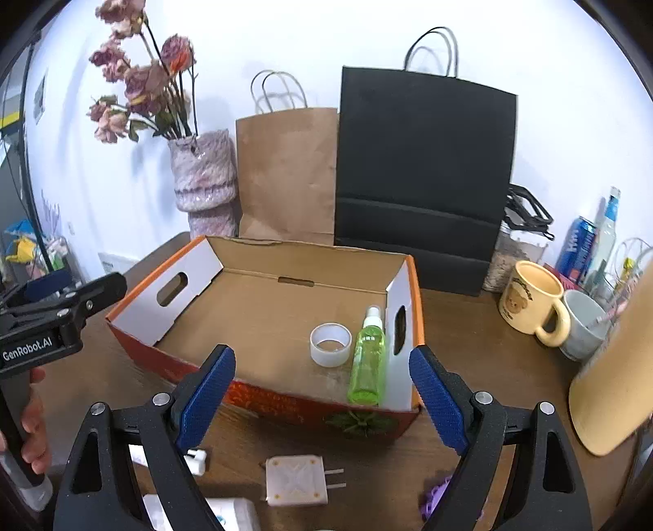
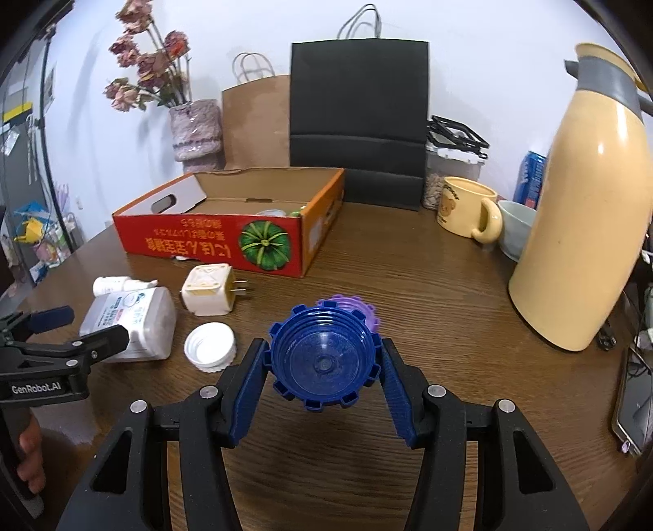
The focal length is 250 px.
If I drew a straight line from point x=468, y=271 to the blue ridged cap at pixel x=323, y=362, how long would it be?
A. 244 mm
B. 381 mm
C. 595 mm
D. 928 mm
A.
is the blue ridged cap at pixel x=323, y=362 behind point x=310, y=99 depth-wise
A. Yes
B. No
B.
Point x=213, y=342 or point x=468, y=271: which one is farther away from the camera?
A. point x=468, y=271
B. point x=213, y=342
A.
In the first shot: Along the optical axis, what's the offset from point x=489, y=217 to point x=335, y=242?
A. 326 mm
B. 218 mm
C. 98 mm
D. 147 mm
C.
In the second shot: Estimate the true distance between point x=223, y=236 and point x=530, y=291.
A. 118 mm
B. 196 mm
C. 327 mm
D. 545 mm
C.
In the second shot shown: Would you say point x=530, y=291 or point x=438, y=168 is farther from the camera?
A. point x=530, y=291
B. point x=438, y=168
B.
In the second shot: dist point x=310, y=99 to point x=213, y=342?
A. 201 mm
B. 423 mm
B.
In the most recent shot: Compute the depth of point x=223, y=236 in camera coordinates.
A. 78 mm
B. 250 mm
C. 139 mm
B.
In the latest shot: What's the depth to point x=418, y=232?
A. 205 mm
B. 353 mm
B.
